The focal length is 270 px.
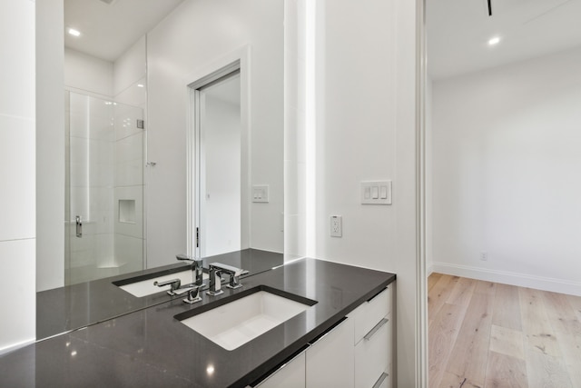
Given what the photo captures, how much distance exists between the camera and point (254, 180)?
4.65 feet

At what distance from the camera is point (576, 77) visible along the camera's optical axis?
301cm

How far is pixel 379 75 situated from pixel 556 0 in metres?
2.34

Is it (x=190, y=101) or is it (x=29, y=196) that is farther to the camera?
(x=190, y=101)

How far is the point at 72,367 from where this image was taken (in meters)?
0.57

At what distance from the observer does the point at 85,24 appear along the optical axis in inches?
29.5

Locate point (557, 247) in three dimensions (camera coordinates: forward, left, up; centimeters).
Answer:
(309, -309, -62)

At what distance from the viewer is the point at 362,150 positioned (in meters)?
1.38

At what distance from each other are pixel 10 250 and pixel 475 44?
398cm

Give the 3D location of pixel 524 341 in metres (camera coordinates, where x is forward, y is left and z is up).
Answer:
(2.12, -1.85, -1.16)

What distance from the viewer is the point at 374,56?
1.33 metres

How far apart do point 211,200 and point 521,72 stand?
414cm

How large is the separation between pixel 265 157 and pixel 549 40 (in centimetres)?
353

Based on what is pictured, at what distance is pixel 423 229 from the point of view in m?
1.22

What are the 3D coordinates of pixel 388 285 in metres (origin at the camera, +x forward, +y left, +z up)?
(1.23, -0.45, -0.42)

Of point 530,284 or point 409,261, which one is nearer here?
point 409,261

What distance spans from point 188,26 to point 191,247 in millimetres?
873

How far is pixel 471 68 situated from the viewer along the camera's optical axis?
11.5 feet

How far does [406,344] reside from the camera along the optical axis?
1.24 metres

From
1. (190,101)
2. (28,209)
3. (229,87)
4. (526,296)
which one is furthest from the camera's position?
(526,296)

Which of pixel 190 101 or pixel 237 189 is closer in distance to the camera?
pixel 190 101

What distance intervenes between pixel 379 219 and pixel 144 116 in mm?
1085

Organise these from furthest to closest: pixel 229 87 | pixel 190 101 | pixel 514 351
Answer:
1. pixel 514 351
2. pixel 229 87
3. pixel 190 101
